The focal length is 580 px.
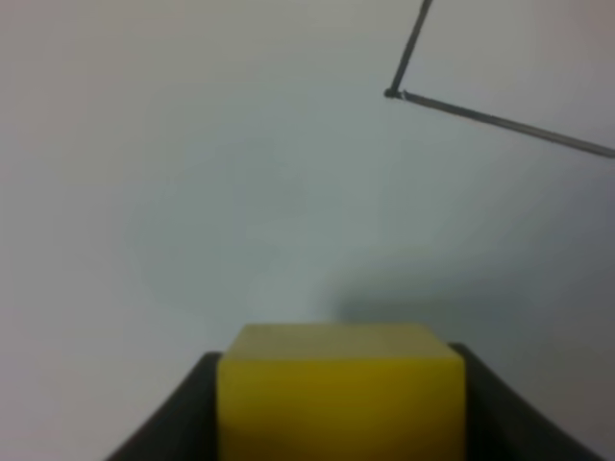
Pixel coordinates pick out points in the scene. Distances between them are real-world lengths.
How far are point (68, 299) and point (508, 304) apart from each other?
14.5cm

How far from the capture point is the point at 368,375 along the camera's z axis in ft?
0.30

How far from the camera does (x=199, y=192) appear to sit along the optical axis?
0.643 feet

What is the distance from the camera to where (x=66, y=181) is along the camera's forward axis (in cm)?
21.0

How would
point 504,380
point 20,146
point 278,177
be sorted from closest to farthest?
point 504,380 < point 278,177 < point 20,146

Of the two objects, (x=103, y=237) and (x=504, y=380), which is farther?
(x=103, y=237)

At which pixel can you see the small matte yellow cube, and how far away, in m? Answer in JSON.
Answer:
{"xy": [341, 385], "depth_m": 0.092}

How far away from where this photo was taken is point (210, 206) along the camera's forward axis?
194 mm

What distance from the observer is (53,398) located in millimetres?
202

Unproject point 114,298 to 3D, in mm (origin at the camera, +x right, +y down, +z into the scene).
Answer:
(-66, 23, 200)

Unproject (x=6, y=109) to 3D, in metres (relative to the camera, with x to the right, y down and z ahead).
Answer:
(-0.113, -0.046, 0.220)

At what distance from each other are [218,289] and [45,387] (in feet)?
0.23

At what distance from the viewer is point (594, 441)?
91 millimetres

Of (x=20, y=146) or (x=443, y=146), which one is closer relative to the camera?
(x=443, y=146)

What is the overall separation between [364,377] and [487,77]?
0.12 meters

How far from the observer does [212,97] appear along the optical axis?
0.652 ft

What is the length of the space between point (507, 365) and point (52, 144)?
0.559 ft

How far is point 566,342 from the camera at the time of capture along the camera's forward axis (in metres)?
0.16
